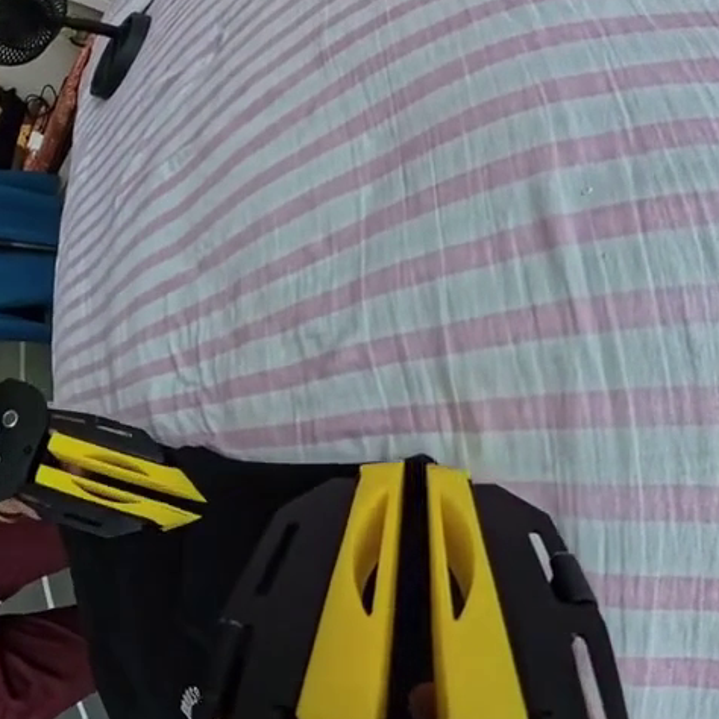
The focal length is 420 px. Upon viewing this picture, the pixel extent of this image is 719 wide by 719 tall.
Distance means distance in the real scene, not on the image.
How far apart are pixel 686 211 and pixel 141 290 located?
1.684ft

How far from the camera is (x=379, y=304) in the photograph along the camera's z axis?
25.6 centimetres

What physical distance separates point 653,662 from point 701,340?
149mm

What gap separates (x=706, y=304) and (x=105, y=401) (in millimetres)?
653

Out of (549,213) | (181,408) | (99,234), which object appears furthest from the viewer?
(99,234)

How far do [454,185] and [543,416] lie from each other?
133 millimetres

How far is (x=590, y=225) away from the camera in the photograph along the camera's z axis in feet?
0.578

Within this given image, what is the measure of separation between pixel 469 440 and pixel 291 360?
14.6cm

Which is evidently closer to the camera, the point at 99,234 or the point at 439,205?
the point at 439,205

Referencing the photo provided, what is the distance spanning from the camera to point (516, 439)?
7.58 inches

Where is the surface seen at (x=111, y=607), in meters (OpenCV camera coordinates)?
(-0.400, 0.347, 0.520)

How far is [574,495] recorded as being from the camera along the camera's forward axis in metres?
0.169

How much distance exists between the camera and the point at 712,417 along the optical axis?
0.134 m

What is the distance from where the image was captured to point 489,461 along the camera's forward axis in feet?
0.661

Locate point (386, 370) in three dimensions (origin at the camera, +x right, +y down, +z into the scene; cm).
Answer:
(1.5, 0.6, 25.1)

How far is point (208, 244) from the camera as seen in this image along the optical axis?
15.28 inches

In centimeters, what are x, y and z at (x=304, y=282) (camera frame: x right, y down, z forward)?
(-3.9, -5.4, 30.2)

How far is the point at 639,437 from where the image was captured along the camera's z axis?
0.153 metres

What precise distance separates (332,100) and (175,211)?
0.743 ft

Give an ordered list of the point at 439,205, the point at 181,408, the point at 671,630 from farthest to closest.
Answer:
1. the point at 181,408
2. the point at 439,205
3. the point at 671,630

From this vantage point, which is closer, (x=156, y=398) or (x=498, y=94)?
(x=498, y=94)

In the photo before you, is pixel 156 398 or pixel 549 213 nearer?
pixel 549 213

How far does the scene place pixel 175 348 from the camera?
41.8cm
